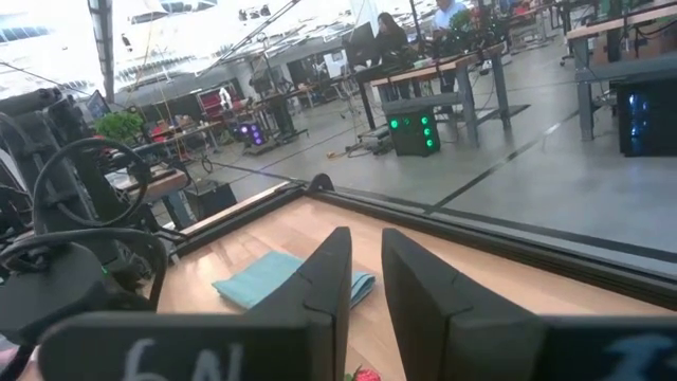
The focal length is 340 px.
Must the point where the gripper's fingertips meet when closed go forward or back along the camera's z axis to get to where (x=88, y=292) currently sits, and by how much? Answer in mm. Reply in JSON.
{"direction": "forward", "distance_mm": 130}

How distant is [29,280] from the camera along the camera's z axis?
0.808 ft

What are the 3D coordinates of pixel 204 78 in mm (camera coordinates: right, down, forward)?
(-1872, -1557, 4828)

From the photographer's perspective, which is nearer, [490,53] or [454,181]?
[454,181]

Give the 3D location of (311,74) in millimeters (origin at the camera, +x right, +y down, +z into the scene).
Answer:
(-378, -1702, 5101)

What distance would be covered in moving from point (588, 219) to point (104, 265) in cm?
213.3

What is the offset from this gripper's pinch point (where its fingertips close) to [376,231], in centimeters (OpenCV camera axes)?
(5.1, 4.8, 42.9)

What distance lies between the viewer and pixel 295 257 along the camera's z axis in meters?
0.526

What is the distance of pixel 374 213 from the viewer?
0.584 metres

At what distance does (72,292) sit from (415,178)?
9.803 ft

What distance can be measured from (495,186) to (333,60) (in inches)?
133.49

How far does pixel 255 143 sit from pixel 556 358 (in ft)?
17.736

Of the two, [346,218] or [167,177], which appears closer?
[346,218]

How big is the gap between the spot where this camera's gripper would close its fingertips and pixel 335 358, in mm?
50

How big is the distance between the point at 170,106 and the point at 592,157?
15.770 feet

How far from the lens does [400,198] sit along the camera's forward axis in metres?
2.795

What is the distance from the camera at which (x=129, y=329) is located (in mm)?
34

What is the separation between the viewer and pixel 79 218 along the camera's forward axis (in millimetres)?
344

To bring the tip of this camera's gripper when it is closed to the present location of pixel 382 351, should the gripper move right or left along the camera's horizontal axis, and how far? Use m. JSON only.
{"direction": "right", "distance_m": 0.031}

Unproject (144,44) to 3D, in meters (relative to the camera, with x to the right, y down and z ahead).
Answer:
(-2.498, -1.865, 4.401)

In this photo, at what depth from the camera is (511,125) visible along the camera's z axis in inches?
141.59

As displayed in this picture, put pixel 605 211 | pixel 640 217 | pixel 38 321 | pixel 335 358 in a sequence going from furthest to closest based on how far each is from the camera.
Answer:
pixel 605 211, pixel 640 217, pixel 38 321, pixel 335 358

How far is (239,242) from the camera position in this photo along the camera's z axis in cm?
67.3

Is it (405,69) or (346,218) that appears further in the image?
(405,69)

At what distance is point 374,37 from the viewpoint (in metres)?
3.517

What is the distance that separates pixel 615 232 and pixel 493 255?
1709 mm

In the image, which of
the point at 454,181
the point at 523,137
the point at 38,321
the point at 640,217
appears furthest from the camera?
the point at 523,137
